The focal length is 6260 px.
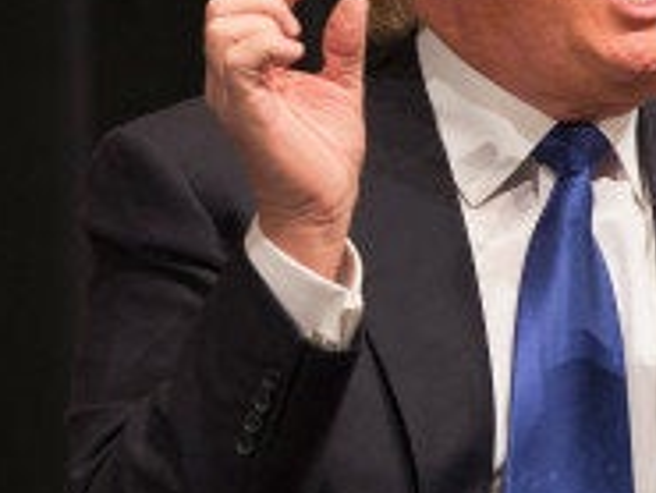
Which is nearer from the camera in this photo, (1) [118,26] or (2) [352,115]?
(2) [352,115]

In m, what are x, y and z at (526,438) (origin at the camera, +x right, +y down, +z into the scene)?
(0.16, 0.15, 5.00)

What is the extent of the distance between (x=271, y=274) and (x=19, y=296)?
2426mm

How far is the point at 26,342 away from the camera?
23.2 ft

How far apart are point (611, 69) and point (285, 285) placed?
0.73 metres

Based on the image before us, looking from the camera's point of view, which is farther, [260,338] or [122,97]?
[122,97]

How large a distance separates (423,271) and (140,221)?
238mm

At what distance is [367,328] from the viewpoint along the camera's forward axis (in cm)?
503

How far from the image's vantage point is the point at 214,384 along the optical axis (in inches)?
183

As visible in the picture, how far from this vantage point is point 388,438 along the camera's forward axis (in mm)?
4957

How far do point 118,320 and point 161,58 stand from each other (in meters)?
2.15

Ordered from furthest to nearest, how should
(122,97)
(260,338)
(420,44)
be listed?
(122,97)
(420,44)
(260,338)

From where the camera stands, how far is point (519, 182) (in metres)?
5.36

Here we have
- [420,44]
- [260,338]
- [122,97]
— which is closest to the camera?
[260,338]

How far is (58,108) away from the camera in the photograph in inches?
278

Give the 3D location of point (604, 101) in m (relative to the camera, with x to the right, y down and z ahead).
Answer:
(0.24, -0.12, 5.39)

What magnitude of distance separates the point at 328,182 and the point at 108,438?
0.39m

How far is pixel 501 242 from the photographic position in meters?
5.28

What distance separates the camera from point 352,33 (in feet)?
15.7

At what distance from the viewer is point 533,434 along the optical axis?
16.4ft

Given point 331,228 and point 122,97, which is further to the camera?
point 122,97

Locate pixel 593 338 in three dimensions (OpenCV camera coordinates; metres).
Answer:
(0.22, 0.07, 5.08)

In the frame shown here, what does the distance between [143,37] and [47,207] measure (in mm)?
274
